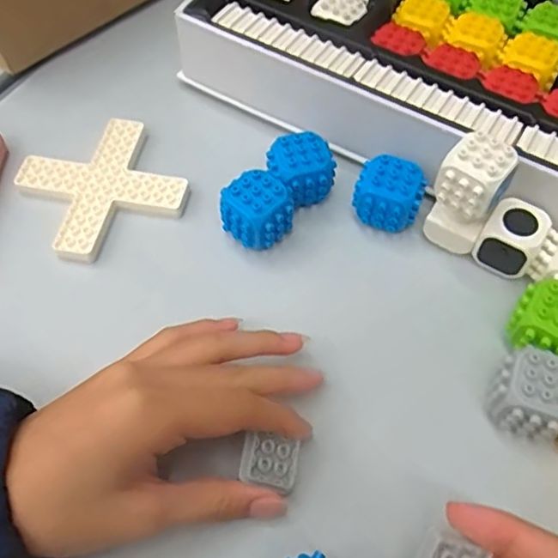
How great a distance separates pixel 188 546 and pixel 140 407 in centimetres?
7.5

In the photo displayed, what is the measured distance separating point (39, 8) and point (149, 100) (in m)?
0.091

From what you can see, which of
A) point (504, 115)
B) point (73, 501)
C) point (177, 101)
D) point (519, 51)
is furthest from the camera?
point (177, 101)

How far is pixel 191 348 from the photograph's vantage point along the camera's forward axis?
27.4 centimetres

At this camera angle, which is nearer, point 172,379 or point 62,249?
point 172,379

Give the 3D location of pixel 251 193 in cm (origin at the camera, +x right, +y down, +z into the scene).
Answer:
(-1.5, -4.6, 32.2)

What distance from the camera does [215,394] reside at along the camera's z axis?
0.830 feet

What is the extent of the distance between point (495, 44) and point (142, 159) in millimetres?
233

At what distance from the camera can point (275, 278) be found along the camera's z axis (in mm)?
341

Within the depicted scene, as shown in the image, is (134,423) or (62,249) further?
(62,249)

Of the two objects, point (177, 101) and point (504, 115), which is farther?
point (177, 101)

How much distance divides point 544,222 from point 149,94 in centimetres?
26.7

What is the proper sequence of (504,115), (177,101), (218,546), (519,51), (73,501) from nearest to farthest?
(73,501)
(218,546)
(504,115)
(519,51)
(177,101)

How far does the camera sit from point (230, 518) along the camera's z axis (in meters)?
0.257

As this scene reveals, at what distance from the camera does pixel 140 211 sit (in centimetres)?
35.8

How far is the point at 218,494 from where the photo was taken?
0.837 feet

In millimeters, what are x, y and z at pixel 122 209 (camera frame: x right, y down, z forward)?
(-95, -42, 358)

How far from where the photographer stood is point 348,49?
35.6cm

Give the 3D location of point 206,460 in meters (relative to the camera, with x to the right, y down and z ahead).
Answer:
(-0.035, 0.087, 0.284)

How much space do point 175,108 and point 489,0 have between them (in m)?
0.220

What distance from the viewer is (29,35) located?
1.322ft

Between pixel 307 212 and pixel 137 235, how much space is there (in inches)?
4.04

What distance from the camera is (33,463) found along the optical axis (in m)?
0.234
